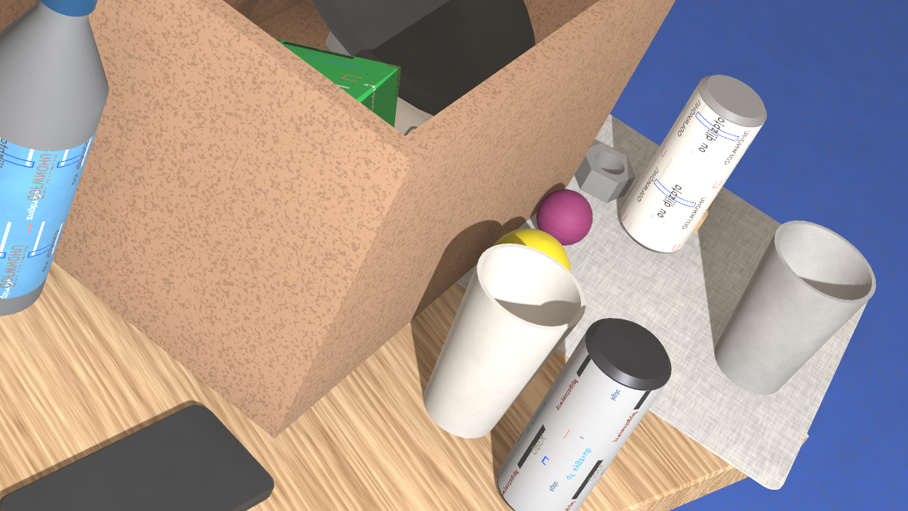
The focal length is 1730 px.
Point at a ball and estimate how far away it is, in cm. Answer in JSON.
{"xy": [565, 216], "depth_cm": 120.4}
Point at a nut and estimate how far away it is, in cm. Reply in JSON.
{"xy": [605, 173], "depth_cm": 128.2}
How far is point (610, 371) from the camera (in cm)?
94.9
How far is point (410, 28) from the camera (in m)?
1.11
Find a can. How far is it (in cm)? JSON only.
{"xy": [693, 163], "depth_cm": 121.4}
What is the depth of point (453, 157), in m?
0.93
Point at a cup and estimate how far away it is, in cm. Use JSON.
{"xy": [500, 340], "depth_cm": 99.5}
